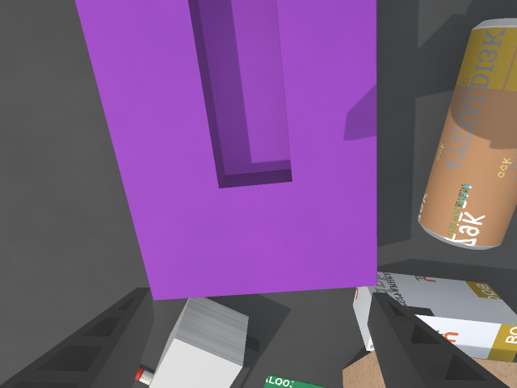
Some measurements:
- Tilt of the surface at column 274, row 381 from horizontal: 0°
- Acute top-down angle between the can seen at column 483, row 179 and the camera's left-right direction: 84°
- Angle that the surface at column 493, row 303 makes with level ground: 90°
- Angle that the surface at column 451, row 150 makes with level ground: 70°
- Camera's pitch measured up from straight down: 21°
